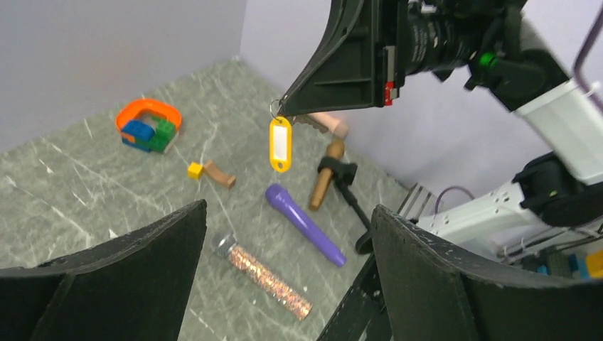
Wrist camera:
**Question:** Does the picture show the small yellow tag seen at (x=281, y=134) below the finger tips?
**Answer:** no

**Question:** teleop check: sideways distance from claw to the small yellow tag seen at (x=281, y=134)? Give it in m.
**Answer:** left 0.011 meters

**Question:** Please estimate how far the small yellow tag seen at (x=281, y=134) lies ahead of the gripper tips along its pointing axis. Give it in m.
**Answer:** 0.111 meters

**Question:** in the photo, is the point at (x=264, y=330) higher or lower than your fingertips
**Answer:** lower

